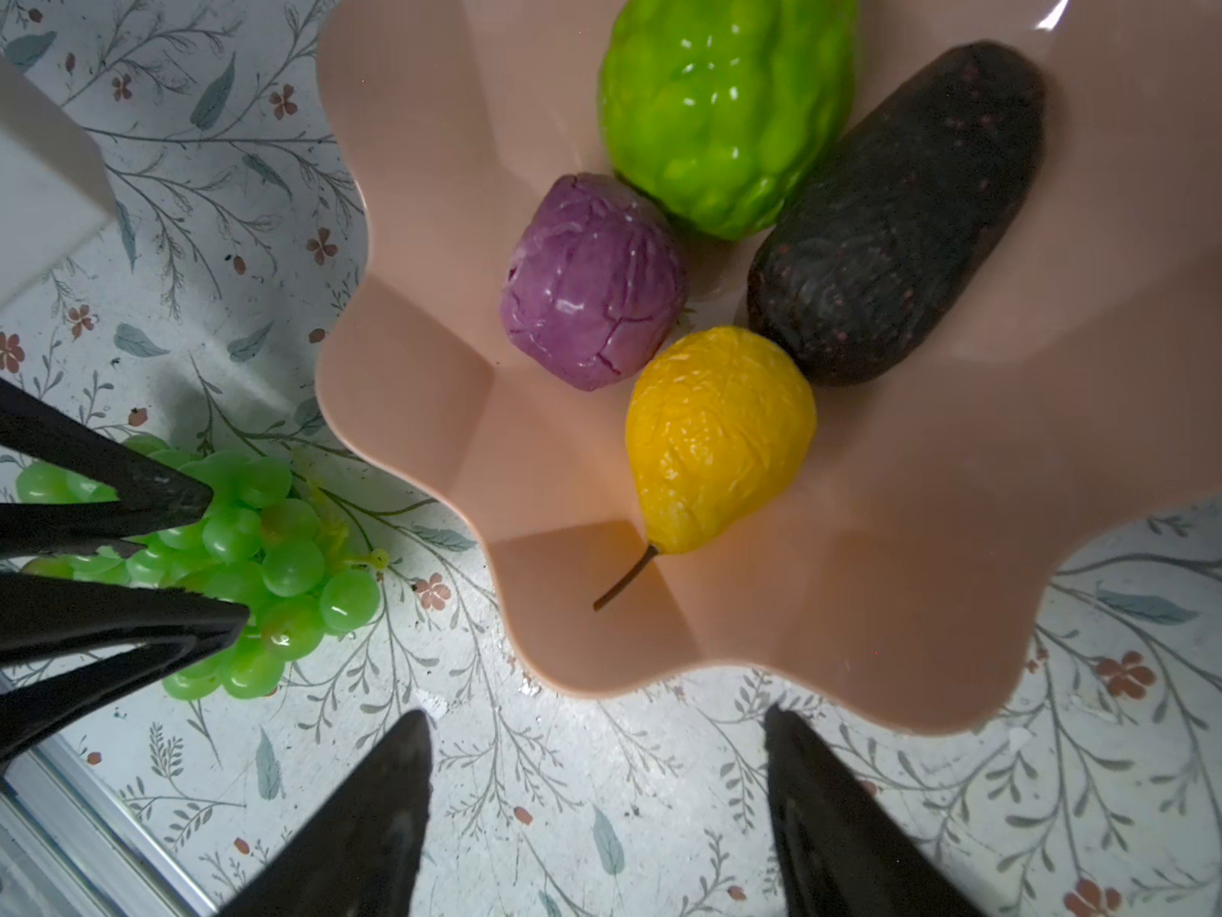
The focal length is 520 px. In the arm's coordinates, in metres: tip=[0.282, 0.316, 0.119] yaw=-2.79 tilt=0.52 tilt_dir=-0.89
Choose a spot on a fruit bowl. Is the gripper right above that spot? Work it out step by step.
Fruit bowl: at (927, 556)
Going straight down, the gripper lands at: (629, 648)
Gap right in the image ≈ 0.083 m
Gap up in the image ≈ 0.022 m
Image right, in the arm's axes = (cos(yaw), sin(yaw)) = (cos(-2.79), sin(-2.79)) = (-0.939, -0.344)
Image up, in the arm's axes = (-sin(yaw), cos(yaw)) = (0.344, -0.939)
Move = gap right × image right + gap up × image up = 0.083 × (-0.939, -0.344) + 0.022 × (0.344, -0.939) = (-0.070, -0.049) m
New position = tip + move = (0.282, 0.316) + (-0.070, -0.049) = (0.212, 0.267) m
Length of the move = √((-0.070)² + (-0.049)²) = 0.085 m
Lined up (within 0.02 m)? 0.085 ≥ 0.02, so no
